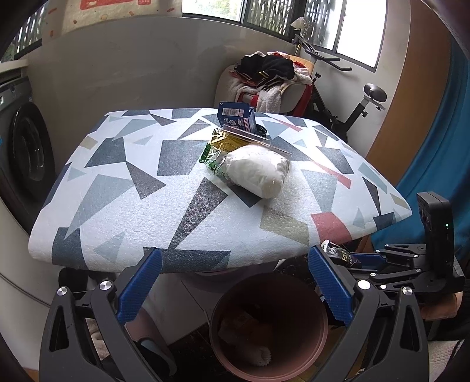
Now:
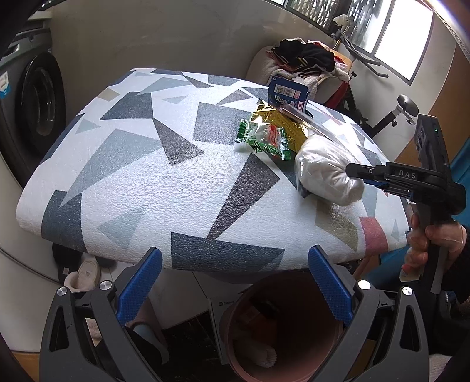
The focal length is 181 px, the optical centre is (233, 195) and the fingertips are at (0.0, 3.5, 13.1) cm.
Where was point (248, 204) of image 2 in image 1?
[199, 219]
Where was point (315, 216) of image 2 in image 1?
[261, 220]
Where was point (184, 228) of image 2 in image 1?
[152, 243]
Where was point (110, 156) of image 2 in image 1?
[96, 197]
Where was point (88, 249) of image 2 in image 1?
[89, 267]
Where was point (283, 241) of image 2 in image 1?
[229, 245]
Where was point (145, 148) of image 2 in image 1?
[122, 188]
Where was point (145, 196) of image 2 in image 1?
[124, 224]
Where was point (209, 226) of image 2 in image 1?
[170, 240]
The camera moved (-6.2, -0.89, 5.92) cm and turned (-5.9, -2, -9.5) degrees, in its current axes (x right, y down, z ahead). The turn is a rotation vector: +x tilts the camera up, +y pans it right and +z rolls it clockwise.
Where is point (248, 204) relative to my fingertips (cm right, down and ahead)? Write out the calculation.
Same point in image 1: (199, 219)
Lens distortion: small
Without the rotation = (199, 219) rotated by (5.9, 2, 9.5) degrees = (204, 195)
Shift in x = 204 - 248 = -44 px
Pixels from centre = 204 - 233 = -29 px
Depth = (focal length * move right - pixels from centre * move ahead) / shift = (181 * (-6.2) - (-29) * 5.92) / (-44) = (-1122.2 - (-171.68)) / (-44) = -950.52 / (-44) = 21.6 cm
Right of the camera = (x - centre x) * depth / focal length = (248 - 233) * 21.6 / 181 = 1.8 cm
Down from the camera = (y - centre y) * depth / focal length = (204 - 195) * 21.6 / 181 = 1.1 cm
From the fingertips = (right, down, depth) - fingertips = (1.8, 1.1, 21.6) - (0.0, 3.5, 13.1) = (1.8, -2.4, 8.5) cm
Between the fingers? no
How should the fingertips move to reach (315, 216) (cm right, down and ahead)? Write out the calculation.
Same point in image 1: (261, 220)
Lens distortion: too large to triangulate
Depth by eye ~ 22.4 cm
Right of the camera ~ 11.0 cm
Down from the camera ~ 2.8 cm
From the fingertips = (right, down, depth) - fingertips = (11.0, 2.8, 22.4) - (0.0, 3.5, 13.1) = (11.0, -0.7, 9.3) cm
Between the fingers? no
